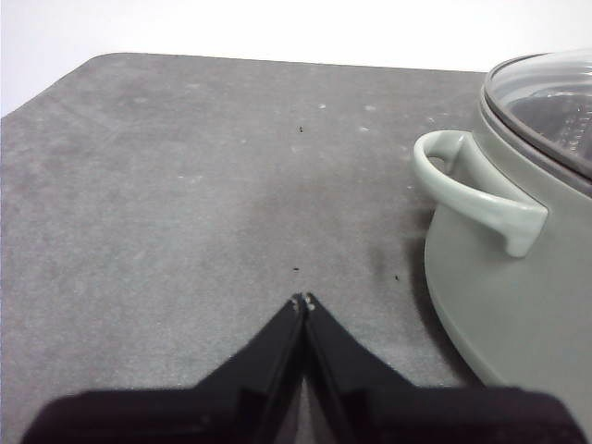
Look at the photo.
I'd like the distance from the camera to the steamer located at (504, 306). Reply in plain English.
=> About 19.2 cm from the camera.
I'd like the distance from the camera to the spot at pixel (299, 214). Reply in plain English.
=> About 36.0 cm from the camera.
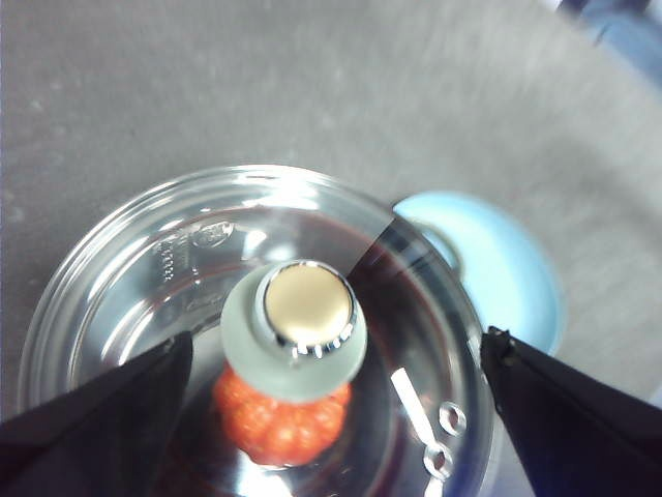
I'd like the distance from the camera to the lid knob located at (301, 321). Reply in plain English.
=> About 20.0 cm from the camera.
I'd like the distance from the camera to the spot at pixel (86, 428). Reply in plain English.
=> About 8.3 cm from the camera.
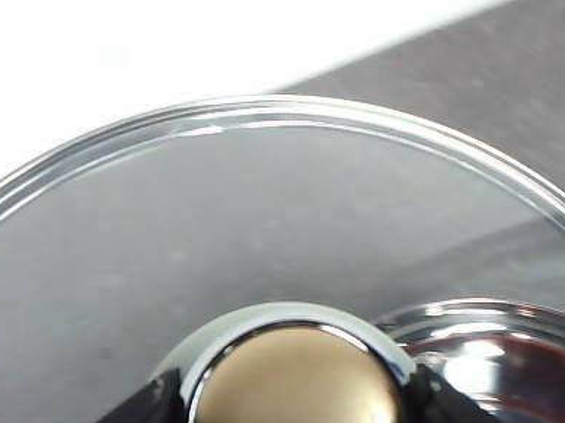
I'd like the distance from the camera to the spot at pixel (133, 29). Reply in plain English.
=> About 72.2 cm from the camera.
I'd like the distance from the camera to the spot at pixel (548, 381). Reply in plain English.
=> About 37.0 cm from the camera.
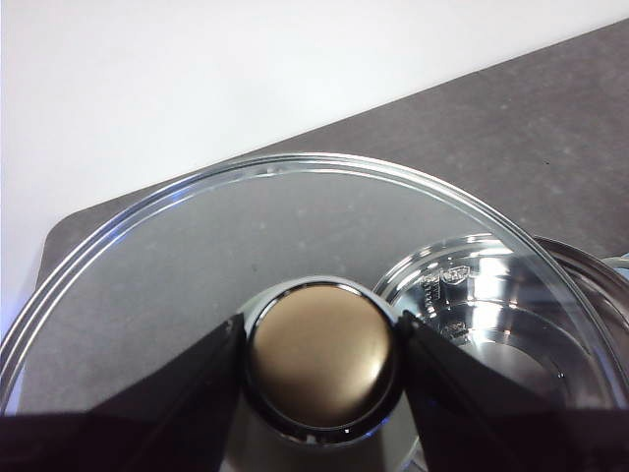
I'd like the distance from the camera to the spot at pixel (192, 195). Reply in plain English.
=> About 19.4 cm from the camera.
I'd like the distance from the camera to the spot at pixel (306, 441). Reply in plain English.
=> About 10.4 cm from the camera.
